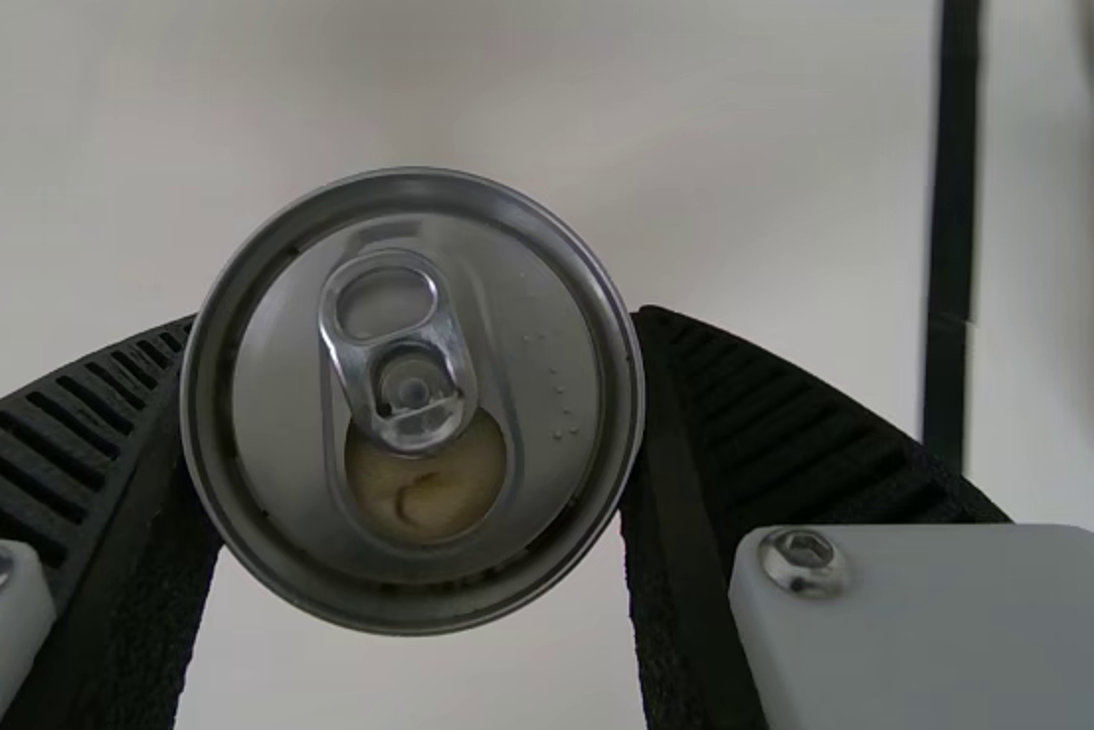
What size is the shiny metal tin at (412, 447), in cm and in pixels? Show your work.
Actual size ≈ 5.4 cm
Edge pixels: (412, 171), (412, 634)
Apparent size = 634 - 171 = 463 px
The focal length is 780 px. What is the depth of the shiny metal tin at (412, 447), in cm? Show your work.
Distance from the camera = focal length × actual size / apparent size = 780 × 5.4 / 463 = 9.1 cm
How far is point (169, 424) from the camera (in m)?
0.091
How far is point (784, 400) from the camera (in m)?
0.091
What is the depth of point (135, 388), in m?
0.096
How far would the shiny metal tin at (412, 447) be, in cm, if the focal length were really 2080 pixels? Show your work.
Distance from the camera = focal length × actual size / apparent size = 2080 × 5.4 / 463 = 24.3 cm
